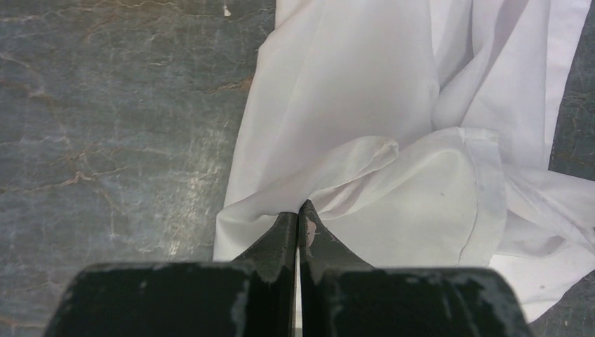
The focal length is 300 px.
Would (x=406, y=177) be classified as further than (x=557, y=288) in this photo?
No

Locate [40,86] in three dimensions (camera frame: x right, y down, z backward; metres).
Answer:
(-0.195, -0.061, -0.223)

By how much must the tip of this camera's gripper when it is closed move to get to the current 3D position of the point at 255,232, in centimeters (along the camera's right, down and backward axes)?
(-2.5, 1.7, -2.2)

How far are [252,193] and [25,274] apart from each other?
189mm

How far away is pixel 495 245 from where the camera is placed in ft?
0.573

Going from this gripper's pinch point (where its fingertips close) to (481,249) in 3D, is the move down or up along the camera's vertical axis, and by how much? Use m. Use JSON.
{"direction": "down", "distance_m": 0.028}

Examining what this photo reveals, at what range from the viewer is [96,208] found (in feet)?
0.777

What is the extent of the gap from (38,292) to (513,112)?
395mm

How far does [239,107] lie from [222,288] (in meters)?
0.222

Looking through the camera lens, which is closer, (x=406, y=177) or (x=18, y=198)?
(x=406, y=177)

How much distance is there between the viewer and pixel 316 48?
23.4cm

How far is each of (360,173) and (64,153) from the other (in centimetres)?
22.4

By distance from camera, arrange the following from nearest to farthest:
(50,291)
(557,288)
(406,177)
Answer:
(406,177), (557,288), (50,291)

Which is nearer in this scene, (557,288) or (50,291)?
(557,288)

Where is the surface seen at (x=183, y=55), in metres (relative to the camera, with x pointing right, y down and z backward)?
(-0.092, -0.087, -0.232)

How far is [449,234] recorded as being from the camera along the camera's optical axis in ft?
0.558

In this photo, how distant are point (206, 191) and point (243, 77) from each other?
0.314ft

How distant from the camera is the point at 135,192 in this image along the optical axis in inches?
9.41

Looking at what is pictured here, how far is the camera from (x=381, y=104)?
23.6cm

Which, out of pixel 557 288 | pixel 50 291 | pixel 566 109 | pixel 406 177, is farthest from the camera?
pixel 566 109

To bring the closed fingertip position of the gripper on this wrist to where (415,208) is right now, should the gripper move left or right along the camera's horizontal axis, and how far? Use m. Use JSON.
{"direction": "right", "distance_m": 0.066}

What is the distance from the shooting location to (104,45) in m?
0.225

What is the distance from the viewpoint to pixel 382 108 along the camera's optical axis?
236mm

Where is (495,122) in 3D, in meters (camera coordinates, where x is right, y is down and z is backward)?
(0.144, -0.035, -0.225)

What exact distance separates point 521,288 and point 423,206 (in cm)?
12.0

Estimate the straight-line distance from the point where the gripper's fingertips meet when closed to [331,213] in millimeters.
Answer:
29

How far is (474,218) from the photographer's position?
0.553 ft
